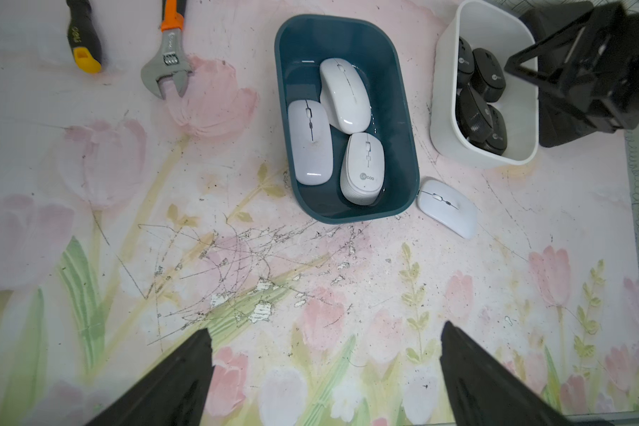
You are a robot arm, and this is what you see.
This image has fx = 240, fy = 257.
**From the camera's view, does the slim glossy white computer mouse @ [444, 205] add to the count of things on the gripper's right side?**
yes

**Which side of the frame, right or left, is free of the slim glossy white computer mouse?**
left

